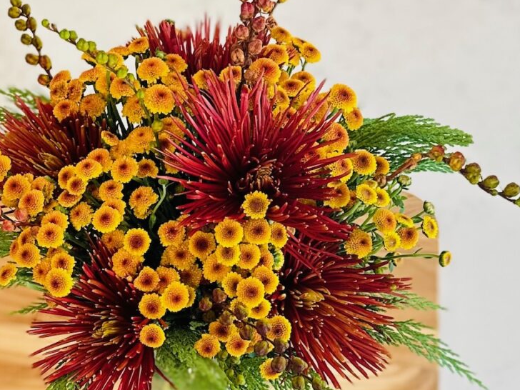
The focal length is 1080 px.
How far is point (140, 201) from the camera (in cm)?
71.8
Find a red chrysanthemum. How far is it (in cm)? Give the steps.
Position in the image: (254, 159)
Endpoints: (182, 112), (348, 226)
Size in the image = √((348 − 182)² + (226 − 112)²) = 201 px
Real size ≈ 12.8 cm
Depth = focal length × real size ÷ size in the image = 1080 × 12.8 ÷ 201 = 68.8 cm
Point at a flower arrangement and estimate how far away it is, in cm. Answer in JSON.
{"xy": [203, 220], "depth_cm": 68.7}
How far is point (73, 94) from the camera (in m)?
0.743
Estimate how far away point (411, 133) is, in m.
0.757
